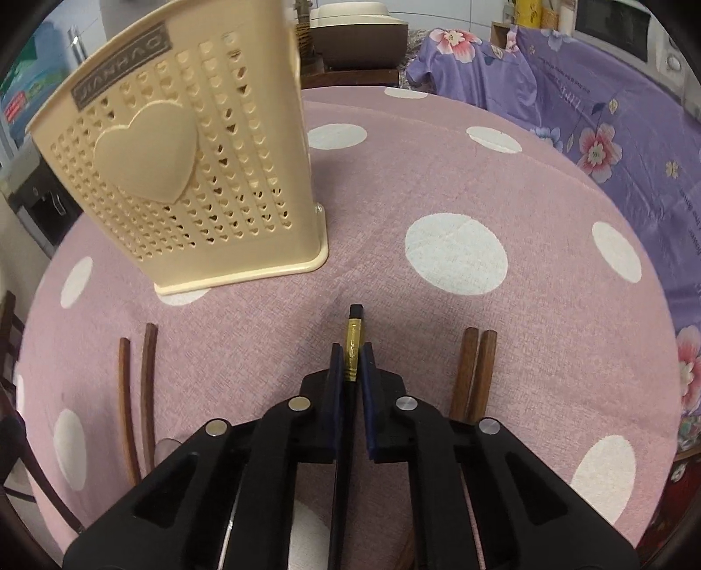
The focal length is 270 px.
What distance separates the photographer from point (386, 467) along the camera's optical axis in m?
0.10

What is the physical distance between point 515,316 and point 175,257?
0.20 metres

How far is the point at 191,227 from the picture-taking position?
11.9 cm

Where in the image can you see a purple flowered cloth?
(592,132)

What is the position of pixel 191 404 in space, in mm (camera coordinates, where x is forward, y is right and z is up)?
(117, -86, -65)

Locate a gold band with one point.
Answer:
(353, 340)

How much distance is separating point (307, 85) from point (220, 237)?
584mm

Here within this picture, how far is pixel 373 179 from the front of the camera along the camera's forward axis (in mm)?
208

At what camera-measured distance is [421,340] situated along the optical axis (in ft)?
0.43

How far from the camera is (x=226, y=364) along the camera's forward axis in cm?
13.0

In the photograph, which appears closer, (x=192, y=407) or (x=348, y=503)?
(x=348, y=503)

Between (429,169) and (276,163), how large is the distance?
158 mm

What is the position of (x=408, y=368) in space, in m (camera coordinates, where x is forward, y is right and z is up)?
(0.123, 0.028, -0.041)

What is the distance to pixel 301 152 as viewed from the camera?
4.06 inches

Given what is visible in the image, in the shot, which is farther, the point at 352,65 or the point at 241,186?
the point at 352,65

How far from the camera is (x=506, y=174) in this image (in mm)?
208

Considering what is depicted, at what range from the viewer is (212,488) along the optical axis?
4.2cm

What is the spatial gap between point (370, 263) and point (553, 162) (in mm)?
270

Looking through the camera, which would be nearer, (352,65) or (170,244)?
(170,244)
